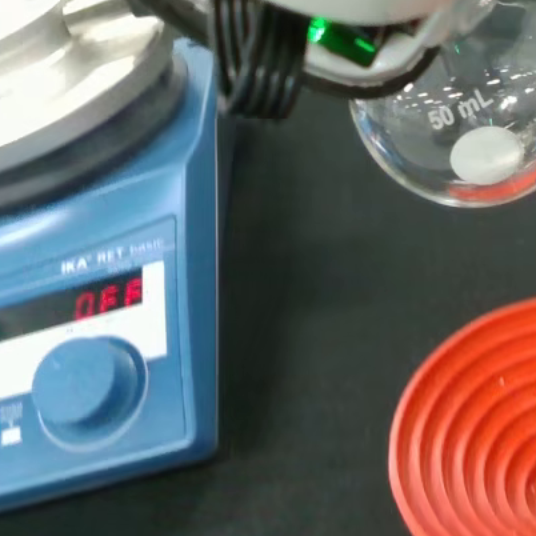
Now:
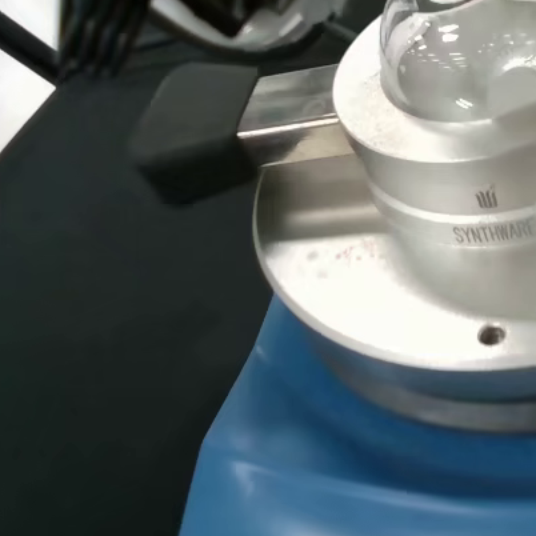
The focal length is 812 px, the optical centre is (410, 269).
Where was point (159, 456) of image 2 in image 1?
out of view
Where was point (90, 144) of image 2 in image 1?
out of view
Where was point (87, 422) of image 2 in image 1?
out of view
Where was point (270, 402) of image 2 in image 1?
out of view
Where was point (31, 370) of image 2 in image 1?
out of view
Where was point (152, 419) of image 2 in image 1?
out of view
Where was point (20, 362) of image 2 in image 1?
out of view
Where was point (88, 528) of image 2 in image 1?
out of view
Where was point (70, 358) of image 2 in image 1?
out of view
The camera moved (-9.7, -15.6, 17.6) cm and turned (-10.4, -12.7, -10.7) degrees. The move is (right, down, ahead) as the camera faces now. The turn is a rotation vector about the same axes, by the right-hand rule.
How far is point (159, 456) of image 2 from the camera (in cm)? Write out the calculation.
In image 1: out of view, so can't triangulate
Estimated depth ≈ 29.1 cm
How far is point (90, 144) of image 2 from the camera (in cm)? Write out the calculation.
In image 1: out of view, so can't triangulate
Estimated depth ≈ 44.6 cm
